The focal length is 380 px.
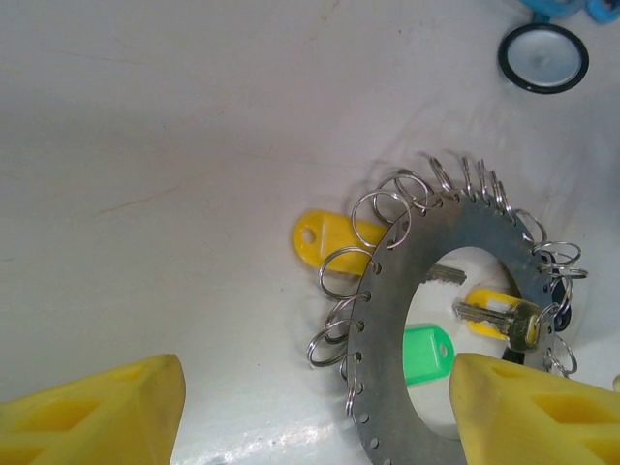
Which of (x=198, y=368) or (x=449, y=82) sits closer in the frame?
(x=198, y=368)

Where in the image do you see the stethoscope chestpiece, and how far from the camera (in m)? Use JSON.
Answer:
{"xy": [542, 59], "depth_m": 0.214}

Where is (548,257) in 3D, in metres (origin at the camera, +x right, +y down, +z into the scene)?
(0.130, 0.014, 0.205)

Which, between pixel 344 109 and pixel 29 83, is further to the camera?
pixel 344 109

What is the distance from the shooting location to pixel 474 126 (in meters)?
0.196

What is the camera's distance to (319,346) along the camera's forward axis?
144 millimetres

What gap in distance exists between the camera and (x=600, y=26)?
26.9cm

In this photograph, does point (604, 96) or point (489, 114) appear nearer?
point (489, 114)

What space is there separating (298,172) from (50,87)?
0.082 m

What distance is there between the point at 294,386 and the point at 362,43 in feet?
0.471

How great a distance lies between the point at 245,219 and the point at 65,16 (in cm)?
8.1

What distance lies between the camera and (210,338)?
0.126 meters

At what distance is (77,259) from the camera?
10.9cm

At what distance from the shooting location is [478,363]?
0.082 meters

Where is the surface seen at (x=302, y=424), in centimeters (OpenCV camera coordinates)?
(-0.3, 7.1, 13.9)

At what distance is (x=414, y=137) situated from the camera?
0.175 metres

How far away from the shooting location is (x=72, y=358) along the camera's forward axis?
107 millimetres

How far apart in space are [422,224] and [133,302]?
0.114 meters
